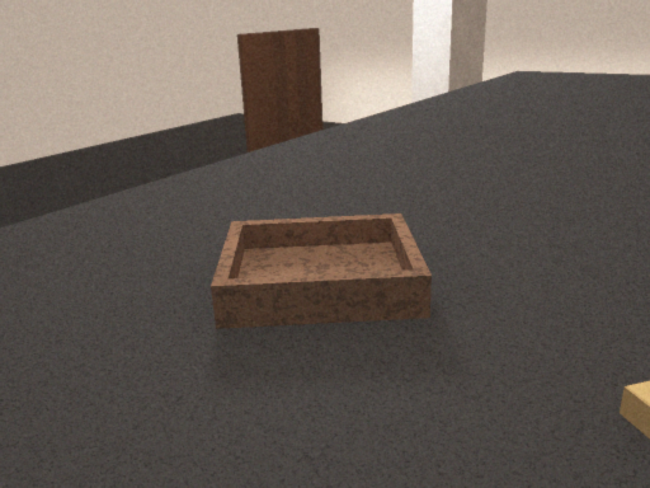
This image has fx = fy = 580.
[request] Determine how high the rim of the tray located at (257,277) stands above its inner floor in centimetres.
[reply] 1.4 cm
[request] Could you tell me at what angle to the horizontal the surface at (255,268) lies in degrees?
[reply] 0 deg
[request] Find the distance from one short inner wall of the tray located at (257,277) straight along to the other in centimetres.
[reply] 8.2 cm
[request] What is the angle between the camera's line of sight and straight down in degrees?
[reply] 68 deg
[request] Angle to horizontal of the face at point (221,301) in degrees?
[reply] 90 deg
